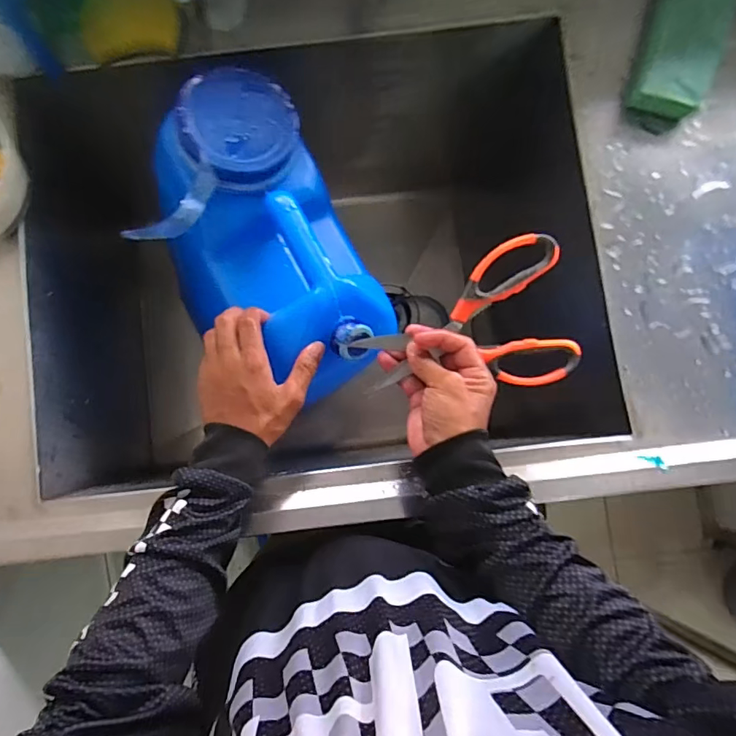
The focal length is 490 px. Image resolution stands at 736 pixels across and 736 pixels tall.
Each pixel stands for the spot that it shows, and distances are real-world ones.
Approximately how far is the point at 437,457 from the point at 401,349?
0.359 feet

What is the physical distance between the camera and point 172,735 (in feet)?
0.97

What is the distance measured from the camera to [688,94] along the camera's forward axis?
0.56 metres

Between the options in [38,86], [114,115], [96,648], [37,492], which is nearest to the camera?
[96,648]

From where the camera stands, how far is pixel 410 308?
0.93 meters

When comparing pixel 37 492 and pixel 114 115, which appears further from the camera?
pixel 114 115

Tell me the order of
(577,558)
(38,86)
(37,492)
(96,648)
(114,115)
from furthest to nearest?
(114,115)
(38,86)
(37,492)
(577,558)
(96,648)

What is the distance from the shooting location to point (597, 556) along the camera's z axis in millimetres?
1451

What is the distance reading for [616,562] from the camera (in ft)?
4.76

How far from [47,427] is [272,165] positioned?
360 millimetres

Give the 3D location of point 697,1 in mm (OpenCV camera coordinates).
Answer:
(321, -367, 564)

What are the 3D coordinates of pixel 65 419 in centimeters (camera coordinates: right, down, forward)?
(-34.7, 5.9, 50.5)

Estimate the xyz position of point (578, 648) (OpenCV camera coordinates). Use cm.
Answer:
(13.6, 19.0, 34.5)

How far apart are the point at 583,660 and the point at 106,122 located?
80.2cm

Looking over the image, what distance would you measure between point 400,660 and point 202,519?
0.622 feet

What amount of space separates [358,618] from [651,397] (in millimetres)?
394

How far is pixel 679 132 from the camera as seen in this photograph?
584 millimetres

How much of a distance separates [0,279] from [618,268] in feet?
2.15

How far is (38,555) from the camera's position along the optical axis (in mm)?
425

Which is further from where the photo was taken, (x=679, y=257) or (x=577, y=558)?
(x=679, y=257)

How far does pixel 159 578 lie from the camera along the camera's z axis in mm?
343

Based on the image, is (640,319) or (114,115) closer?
(640,319)

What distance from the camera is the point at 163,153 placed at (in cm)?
48.7
